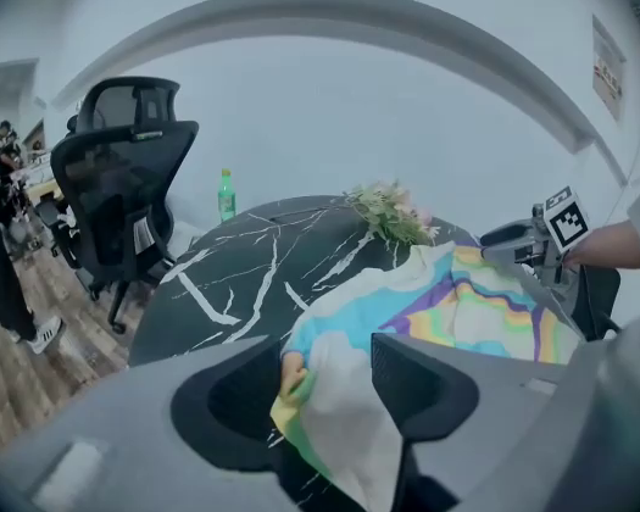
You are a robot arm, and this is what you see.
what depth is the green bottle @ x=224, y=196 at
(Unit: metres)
0.584
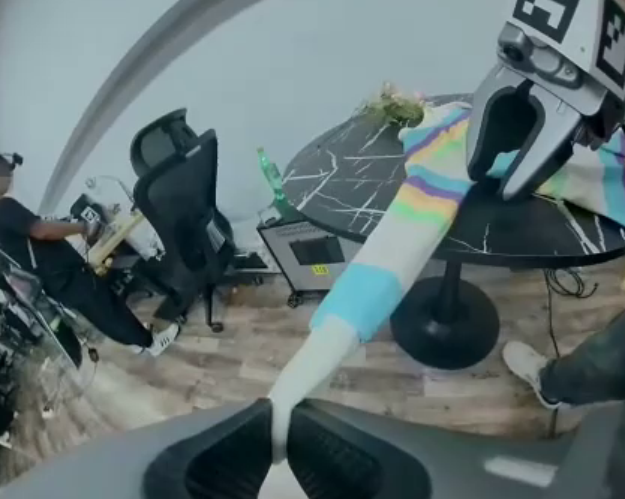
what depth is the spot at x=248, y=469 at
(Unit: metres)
0.063
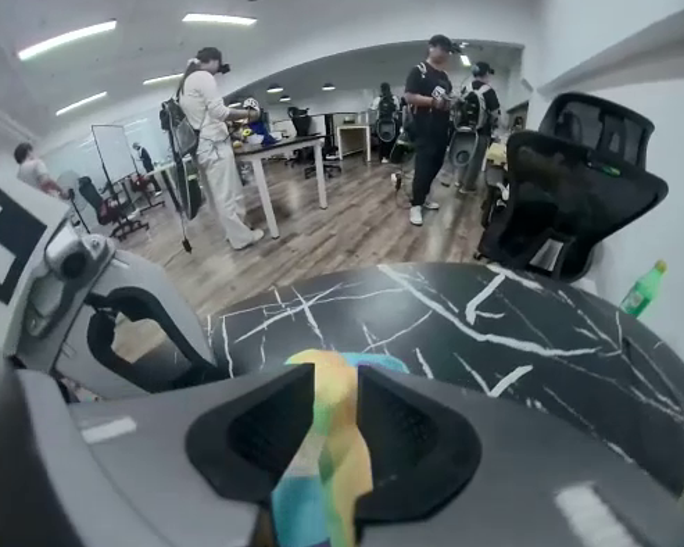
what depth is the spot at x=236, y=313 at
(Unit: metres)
0.225
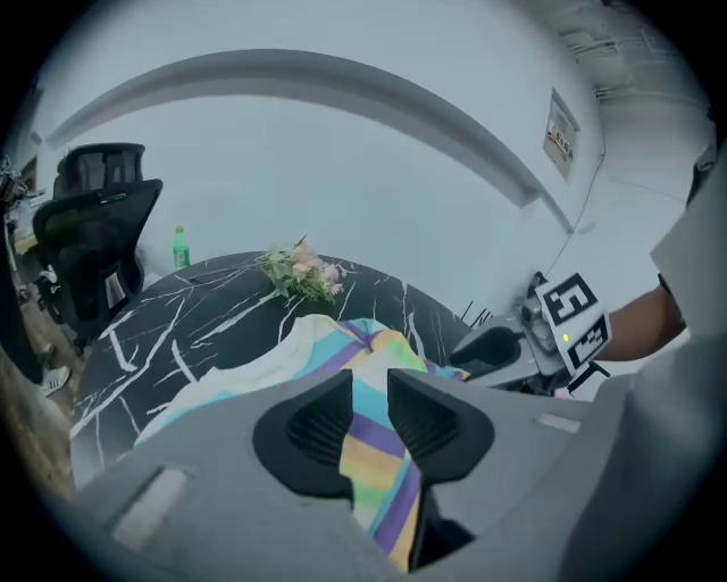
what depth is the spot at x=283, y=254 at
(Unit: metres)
0.326
